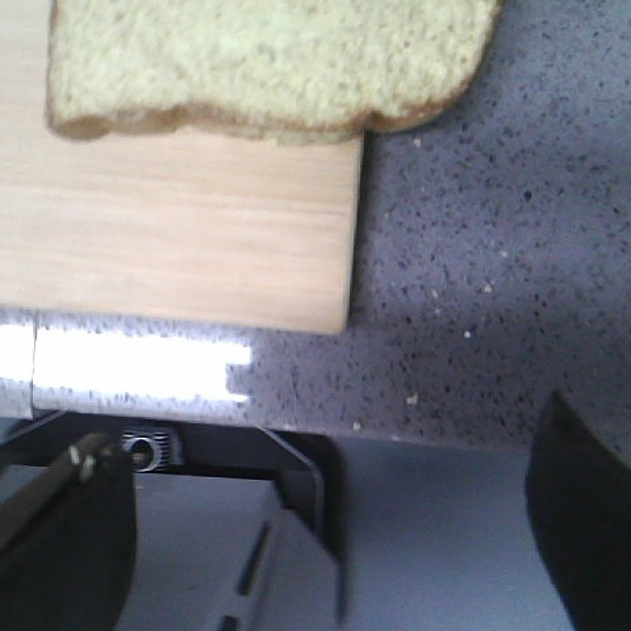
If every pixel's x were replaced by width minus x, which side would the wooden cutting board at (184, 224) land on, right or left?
right

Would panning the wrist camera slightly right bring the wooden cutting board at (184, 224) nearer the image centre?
no

